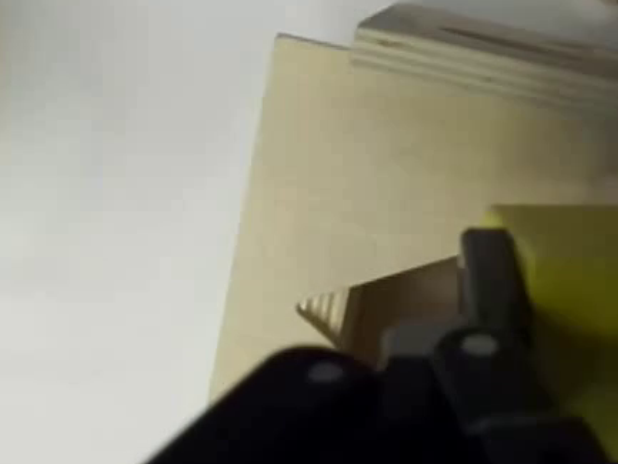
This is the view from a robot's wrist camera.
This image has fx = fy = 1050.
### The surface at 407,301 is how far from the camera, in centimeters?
approximately 26.2 centimeters

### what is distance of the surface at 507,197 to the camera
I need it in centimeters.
approximately 24.1 centimeters

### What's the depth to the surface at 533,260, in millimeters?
approximately 143 millimeters

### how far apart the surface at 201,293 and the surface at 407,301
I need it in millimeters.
approximately 151 millimeters

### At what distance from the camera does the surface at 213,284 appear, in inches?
approximately 15.6 inches

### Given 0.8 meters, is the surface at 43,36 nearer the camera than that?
yep

